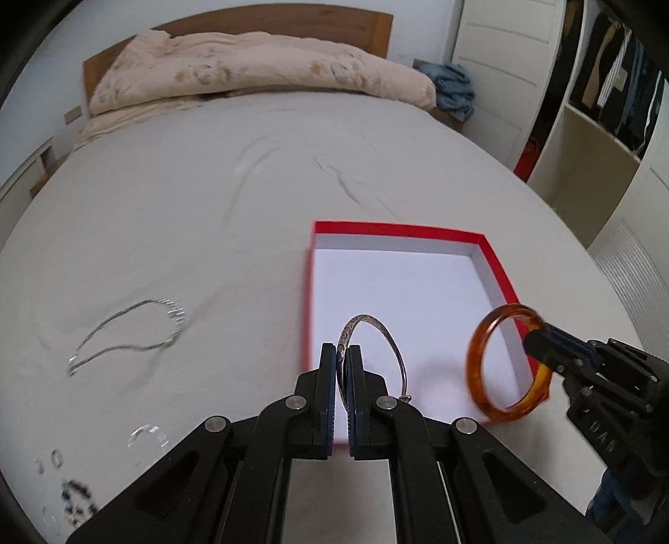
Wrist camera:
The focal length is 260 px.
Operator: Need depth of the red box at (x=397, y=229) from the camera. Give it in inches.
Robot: 11 inches.
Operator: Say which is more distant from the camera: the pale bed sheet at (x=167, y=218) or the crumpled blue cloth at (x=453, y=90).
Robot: The crumpled blue cloth is the more distant one.
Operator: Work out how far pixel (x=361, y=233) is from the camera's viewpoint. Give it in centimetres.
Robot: I'd estimate 27 centimetres.
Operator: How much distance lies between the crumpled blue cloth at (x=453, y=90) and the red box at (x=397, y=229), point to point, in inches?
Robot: About 56 inches apart.
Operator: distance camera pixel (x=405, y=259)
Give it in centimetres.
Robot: Somewhere near 28 centimetres.
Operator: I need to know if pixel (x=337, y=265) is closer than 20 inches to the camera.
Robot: Yes
